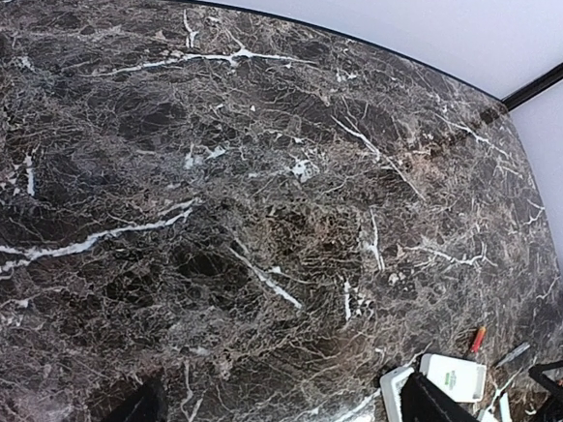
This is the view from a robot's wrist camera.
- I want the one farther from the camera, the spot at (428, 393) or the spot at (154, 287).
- The farther one is the spot at (154, 287).
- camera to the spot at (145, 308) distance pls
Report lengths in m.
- Looks like 0.240 meters.
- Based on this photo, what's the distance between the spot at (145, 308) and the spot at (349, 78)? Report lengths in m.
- I get 0.387 meters.
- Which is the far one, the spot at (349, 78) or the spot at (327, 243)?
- I think the spot at (349, 78).
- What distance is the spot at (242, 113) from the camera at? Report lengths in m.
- The camera is 0.339 meters from the spot at (242, 113).
